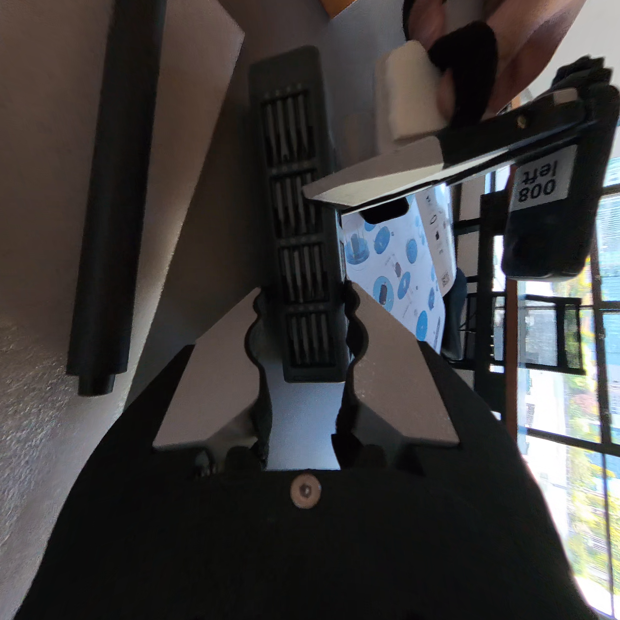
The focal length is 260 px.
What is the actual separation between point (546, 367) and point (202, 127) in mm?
1932

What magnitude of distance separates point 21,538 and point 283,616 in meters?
0.104

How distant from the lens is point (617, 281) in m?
2.416

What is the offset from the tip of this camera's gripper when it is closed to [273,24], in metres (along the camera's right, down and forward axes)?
(-0.022, -0.172, 0.016)

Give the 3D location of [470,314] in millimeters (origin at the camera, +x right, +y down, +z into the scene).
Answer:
(1046, 28, 1697)

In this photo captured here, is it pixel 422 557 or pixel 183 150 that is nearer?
pixel 422 557

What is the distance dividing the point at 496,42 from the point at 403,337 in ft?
0.423

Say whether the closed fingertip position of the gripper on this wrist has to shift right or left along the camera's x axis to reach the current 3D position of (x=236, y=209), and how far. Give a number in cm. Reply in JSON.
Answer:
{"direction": "left", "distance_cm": 4.0}

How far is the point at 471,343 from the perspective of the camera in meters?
1.590

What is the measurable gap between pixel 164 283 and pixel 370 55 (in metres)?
0.321

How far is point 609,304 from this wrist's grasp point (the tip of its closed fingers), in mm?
3574

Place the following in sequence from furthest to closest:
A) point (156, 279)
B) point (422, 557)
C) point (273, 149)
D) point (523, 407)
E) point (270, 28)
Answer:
point (523, 407) > point (270, 28) > point (273, 149) > point (156, 279) > point (422, 557)

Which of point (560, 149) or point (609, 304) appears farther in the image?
point (609, 304)

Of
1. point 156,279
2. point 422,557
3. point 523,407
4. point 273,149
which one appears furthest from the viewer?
point 523,407

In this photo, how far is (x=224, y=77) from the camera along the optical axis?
140 mm

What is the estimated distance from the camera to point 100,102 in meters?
0.090

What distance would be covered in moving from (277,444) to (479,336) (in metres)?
1.150

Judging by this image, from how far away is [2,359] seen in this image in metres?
0.080

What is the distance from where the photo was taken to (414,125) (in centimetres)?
12.3

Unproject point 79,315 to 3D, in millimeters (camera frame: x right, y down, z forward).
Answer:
(-75, 2, 84)

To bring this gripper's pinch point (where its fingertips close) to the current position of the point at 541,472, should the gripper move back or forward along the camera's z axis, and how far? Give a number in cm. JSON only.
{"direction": "forward", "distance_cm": 228.6}

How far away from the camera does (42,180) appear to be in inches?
3.44

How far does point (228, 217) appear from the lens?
14.3cm

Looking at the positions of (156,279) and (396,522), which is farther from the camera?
(156,279)

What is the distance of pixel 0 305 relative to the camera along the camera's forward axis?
80 mm

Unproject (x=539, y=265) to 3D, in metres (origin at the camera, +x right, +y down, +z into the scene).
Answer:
(0.147, -0.028, 0.167)

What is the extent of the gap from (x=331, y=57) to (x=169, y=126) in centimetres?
18.2
